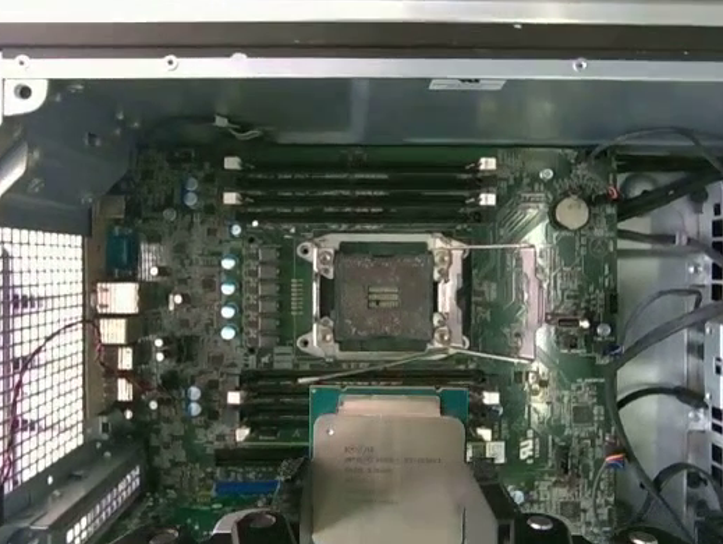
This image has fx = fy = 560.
### distance from camera to the socket @ 381,292? Use mm.
332 millimeters

### So is the motherboard @ 190,286 further from the camera than 200 millimeters, would you say?
yes

### How far does the spot at 321,10 lie from the point of view of this shot? Use mm.
348 millimeters

### Now find how far the socket @ 381,292 is from the motherboard @ 190,286. Use mm.
114 millimeters

### What's the spatial distance between the spot at 265,63 and the spot at 238,119? Use mm.
111 millimeters

